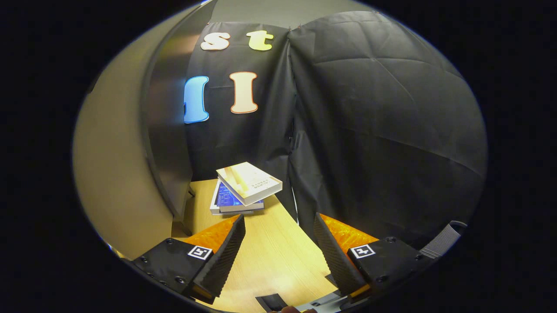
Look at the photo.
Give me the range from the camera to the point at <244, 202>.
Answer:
43.3 cm
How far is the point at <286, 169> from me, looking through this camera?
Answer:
91.7 cm
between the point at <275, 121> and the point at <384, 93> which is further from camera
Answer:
the point at <275, 121>
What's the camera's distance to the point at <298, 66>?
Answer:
69.7 cm
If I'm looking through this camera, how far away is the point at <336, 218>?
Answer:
66.8 cm
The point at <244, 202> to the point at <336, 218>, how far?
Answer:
53.9 cm
